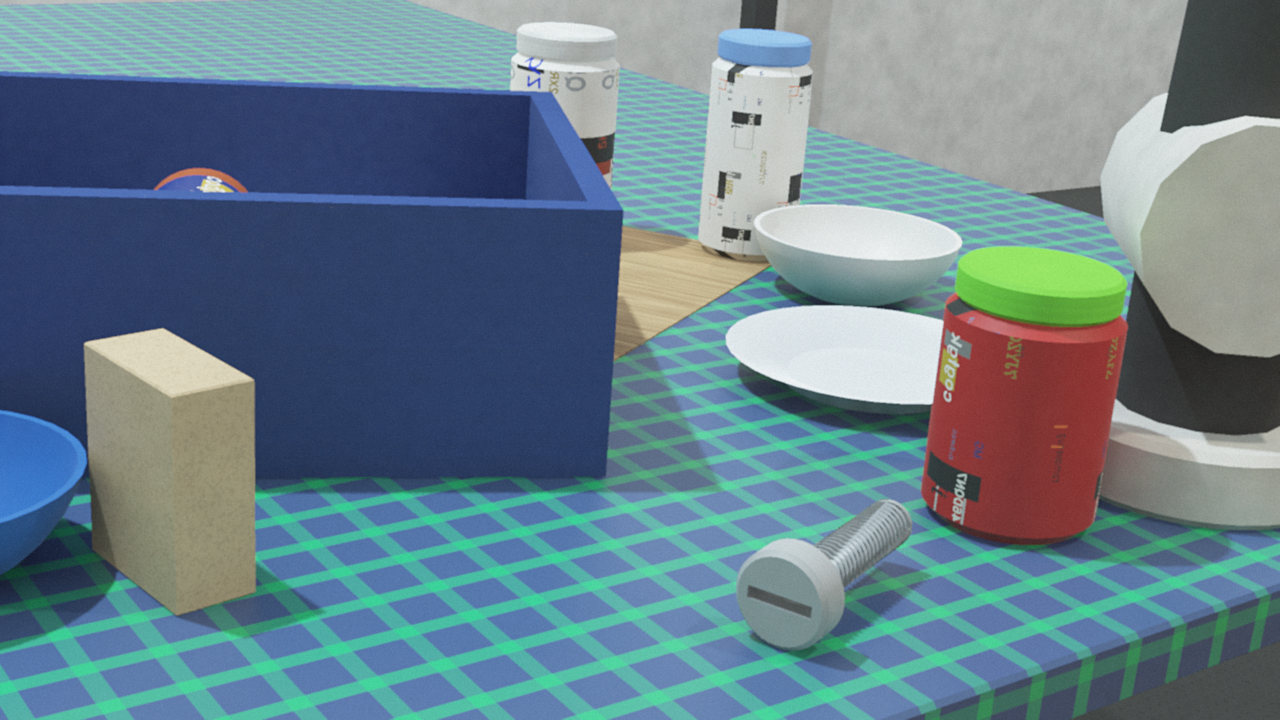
Query: Let me know how far beyond the spot at (309, 401) the plate seen at (845, 355) sits along the viewing direction.
Result: Looks like 20.4 centimeters.
Query: Checking: how far is the bowl seen at (858, 240) from my camera right now?
Result: Approximately 108.4 centimeters.
Query: What's the depth of the spot at (190, 206) in this frame?
Result: About 67.6 centimeters.
Query: Camera-to-jar seen at (1024, 394) range?
Result: Roughly 68.2 centimeters.
